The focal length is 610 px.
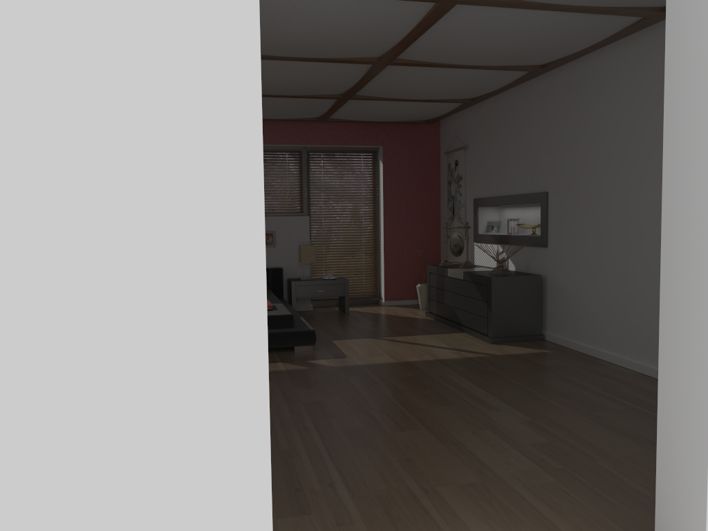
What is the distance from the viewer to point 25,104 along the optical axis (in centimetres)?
125

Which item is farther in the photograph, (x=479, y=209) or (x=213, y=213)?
(x=479, y=209)

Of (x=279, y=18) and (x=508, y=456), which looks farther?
(x=279, y=18)

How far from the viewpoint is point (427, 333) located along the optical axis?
20.0 ft

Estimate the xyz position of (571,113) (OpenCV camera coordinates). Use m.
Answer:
(1.85, -1.30, 5.22)

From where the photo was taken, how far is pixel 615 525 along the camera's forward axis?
7.39ft

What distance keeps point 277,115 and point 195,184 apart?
5.79 meters

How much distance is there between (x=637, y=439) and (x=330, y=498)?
1.66 meters

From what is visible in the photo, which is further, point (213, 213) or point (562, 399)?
point (562, 399)

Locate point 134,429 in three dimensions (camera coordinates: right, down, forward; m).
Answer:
(-0.48, 0.36, 1.34)

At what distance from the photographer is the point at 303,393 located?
4.04 meters

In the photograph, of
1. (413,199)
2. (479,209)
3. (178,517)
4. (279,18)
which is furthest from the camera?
(413,199)

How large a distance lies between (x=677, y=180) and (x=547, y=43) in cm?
278

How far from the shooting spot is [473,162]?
718cm

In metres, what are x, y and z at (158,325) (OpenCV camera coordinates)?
(-0.43, 0.13, 1.34)

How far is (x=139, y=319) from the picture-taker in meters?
1.33

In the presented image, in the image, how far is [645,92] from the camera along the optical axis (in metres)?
4.33

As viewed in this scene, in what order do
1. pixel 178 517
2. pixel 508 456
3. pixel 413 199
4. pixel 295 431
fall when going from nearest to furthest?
1. pixel 178 517
2. pixel 508 456
3. pixel 295 431
4. pixel 413 199

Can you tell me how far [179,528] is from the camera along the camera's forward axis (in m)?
1.38

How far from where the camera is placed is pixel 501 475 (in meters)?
2.70

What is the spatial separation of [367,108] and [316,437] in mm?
4343

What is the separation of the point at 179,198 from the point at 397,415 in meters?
2.53

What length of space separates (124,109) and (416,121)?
22.2 ft
